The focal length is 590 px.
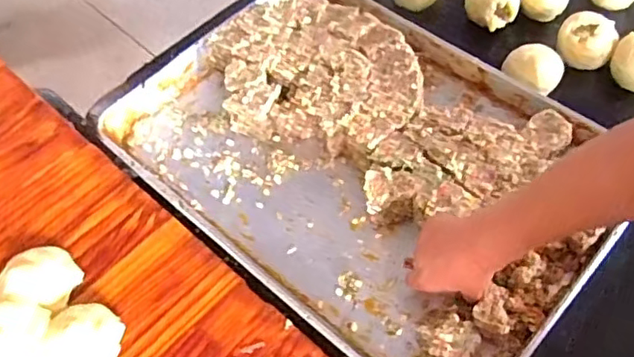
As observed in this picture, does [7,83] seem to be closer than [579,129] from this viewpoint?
No

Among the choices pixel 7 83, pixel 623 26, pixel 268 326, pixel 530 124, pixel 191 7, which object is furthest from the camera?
pixel 191 7

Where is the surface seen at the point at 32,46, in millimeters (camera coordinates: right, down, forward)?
(-866, -405, 2006)

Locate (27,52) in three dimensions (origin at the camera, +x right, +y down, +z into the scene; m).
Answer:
(-0.878, -0.385, 1.999)

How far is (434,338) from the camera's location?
22.81 inches

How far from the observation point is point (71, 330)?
63.4 cm

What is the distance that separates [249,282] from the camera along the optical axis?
2.154ft

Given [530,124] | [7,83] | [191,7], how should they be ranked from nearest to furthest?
[530,124]
[7,83]
[191,7]

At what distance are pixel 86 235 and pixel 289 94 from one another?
29.6 centimetres

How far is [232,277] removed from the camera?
662 millimetres

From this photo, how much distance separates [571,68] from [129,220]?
0.622 metres

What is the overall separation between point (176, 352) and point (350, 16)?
1.642ft

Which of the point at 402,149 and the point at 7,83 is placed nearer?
the point at 402,149

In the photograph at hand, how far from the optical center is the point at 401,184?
67.1 cm

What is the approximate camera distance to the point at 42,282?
673 millimetres

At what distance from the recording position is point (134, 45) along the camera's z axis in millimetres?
2066

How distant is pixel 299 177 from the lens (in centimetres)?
77.3

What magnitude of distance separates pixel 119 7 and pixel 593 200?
2020 millimetres

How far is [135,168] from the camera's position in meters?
0.770

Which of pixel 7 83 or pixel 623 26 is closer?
pixel 623 26

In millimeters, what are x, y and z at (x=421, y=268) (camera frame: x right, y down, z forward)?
(104, 89, 572)

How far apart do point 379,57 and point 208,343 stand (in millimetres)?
421

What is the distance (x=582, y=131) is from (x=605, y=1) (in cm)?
28.6
